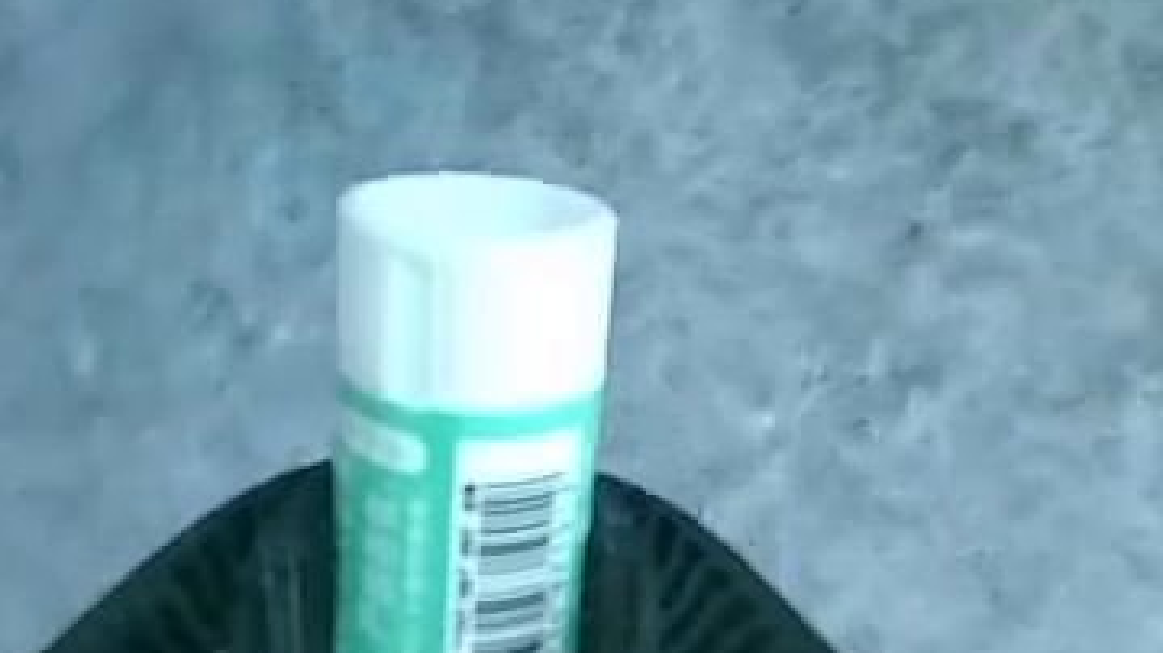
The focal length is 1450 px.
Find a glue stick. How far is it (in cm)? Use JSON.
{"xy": [473, 276], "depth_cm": 11.1}
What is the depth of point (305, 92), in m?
0.178
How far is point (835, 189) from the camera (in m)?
0.181
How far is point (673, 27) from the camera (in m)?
0.176
